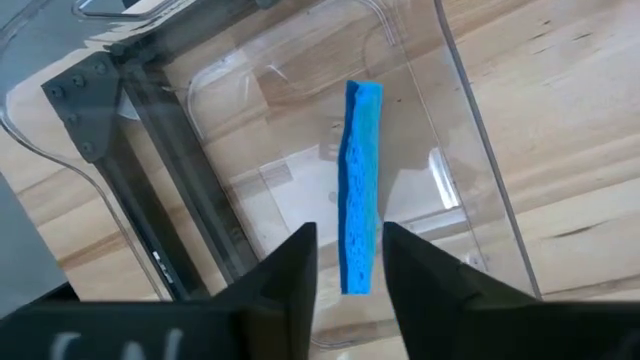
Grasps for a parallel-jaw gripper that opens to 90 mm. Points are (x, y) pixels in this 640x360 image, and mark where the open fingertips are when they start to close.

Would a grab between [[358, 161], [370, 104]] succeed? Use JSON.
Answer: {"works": false, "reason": "too_narrow"}

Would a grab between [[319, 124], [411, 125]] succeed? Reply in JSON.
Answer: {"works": true}

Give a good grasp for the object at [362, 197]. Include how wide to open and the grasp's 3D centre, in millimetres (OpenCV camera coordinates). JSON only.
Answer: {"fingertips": [[325, 177], [398, 181]], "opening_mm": 39, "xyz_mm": [21, -2, 176]}

